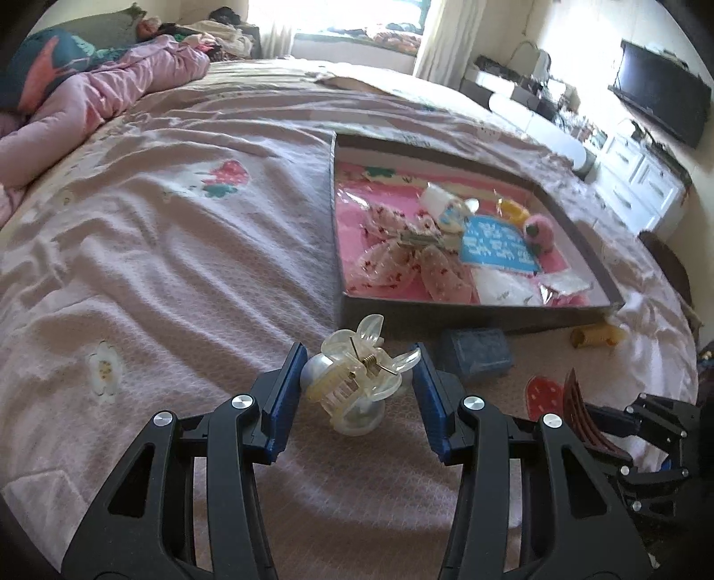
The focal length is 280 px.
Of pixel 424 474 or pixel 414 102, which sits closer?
pixel 424 474

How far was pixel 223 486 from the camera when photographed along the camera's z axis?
0.144ft

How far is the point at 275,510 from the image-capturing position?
0.256 feet

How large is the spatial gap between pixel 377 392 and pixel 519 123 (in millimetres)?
2190

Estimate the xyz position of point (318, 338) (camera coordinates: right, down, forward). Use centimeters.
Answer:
(-2.0, 3.0, 14.7)

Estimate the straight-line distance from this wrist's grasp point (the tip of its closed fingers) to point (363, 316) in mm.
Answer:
20

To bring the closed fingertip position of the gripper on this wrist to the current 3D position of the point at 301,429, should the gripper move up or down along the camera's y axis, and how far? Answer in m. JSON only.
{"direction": "down", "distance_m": 0.031}

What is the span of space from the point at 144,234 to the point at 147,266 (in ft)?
0.139

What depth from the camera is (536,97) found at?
4.777ft

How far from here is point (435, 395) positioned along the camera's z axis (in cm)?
8.2

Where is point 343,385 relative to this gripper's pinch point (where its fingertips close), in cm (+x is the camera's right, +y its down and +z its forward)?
(-0.4, 0.1, -3.7)

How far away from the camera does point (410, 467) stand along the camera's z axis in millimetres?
107

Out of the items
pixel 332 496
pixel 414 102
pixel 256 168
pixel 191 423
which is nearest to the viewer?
pixel 191 423

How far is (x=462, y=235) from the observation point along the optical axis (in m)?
0.203

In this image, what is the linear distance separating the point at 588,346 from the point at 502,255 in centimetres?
12.6

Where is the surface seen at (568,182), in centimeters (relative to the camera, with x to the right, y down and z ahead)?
(54.2, -25.9, 51.1)

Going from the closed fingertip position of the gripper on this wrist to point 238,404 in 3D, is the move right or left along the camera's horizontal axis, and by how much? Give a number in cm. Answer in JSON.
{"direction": "left", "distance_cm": 3.6}

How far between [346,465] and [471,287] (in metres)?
0.133

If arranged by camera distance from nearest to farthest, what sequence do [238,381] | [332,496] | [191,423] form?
1. [191,423]
2. [332,496]
3. [238,381]

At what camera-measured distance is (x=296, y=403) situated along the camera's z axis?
0.095m

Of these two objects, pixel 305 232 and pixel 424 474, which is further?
pixel 305 232

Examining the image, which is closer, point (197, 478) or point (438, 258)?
point (197, 478)

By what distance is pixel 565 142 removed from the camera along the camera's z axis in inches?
44.68

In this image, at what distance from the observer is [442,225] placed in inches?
7.68

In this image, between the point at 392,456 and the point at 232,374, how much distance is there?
0.277 feet

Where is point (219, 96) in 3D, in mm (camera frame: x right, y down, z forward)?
(-278, -382, 410)

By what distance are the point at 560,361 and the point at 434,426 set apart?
0.543ft
